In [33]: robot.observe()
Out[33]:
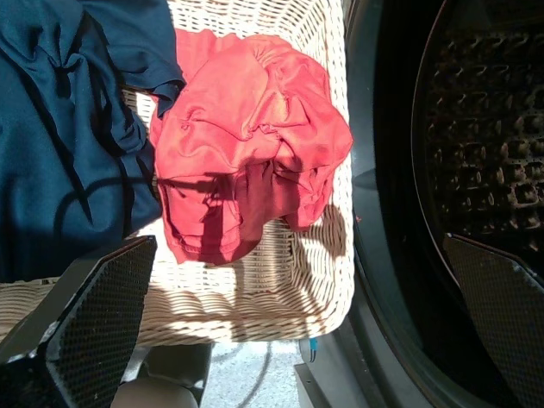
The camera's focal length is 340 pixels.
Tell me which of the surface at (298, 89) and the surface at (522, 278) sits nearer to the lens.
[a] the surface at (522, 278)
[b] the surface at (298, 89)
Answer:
[a] the surface at (522, 278)
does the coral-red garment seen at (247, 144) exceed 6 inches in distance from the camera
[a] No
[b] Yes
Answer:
[b] Yes
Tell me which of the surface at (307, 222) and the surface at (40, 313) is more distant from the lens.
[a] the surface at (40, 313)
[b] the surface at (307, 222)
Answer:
[b] the surface at (307, 222)
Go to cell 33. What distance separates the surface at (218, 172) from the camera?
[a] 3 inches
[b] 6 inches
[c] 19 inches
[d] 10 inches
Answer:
[d] 10 inches
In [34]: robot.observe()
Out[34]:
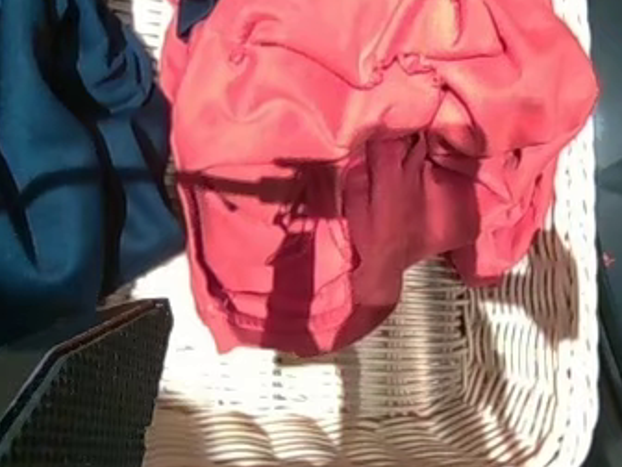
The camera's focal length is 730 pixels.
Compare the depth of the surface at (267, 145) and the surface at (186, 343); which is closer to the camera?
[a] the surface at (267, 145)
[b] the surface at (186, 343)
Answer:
[a] the surface at (267, 145)
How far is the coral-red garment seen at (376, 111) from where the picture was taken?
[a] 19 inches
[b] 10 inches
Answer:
[b] 10 inches
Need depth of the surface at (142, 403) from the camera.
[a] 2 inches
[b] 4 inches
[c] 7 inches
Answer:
[b] 4 inches
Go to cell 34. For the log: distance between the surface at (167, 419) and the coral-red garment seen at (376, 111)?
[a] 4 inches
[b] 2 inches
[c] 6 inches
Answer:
[c] 6 inches
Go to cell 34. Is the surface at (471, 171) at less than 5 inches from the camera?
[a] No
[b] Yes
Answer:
[a] No
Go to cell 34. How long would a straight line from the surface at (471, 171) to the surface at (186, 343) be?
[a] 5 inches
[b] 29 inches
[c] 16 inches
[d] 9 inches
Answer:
[a] 5 inches
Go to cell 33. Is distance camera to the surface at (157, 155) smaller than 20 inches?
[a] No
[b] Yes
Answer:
[b] Yes
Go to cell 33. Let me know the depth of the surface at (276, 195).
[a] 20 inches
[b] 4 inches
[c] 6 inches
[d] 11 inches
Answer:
[d] 11 inches
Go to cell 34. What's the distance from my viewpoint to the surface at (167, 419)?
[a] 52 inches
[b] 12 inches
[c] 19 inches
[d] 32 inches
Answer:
[b] 12 inches
